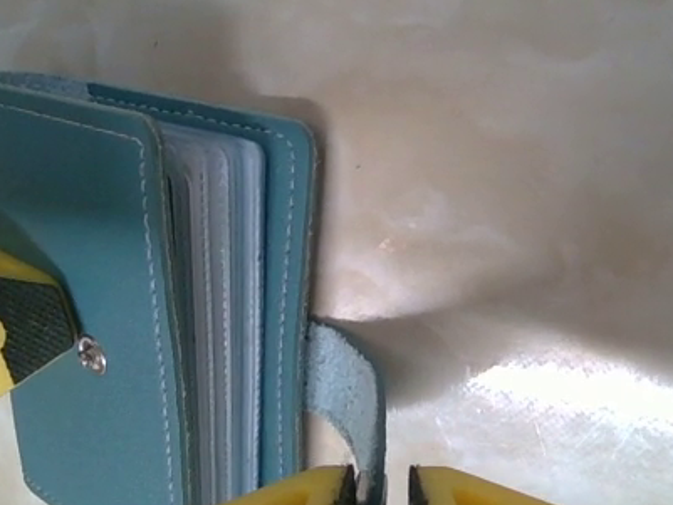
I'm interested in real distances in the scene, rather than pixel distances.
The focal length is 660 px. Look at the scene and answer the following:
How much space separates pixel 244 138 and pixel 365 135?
0.071ft

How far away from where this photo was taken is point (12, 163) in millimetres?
133

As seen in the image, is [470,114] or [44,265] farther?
[44,265]

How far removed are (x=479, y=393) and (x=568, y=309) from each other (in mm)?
25

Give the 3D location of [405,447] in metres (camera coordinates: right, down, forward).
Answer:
(0.014, 0.040, 0.135)

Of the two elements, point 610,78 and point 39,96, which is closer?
point 610,78

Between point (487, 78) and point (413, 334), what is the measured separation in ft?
0.163

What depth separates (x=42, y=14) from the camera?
148 millimetres

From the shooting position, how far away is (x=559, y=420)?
0.116 meters

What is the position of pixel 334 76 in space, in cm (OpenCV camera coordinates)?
(0.0, -3.1, 11.7)

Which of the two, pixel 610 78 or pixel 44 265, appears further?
pixel 44 265

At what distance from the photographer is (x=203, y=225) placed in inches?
4.57

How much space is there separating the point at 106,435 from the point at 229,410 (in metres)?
0.031

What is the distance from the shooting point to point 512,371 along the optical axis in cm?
11.7

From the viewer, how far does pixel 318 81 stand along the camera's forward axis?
0.391 ft

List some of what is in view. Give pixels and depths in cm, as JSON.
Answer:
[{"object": "snap stud", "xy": [91, 359], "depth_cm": 13.8}, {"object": "table", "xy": [596, 91], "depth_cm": 9.6}, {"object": "card holder", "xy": [67, 242], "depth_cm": 12.9}]

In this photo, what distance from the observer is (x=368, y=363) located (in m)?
0.130

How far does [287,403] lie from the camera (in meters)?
0.133
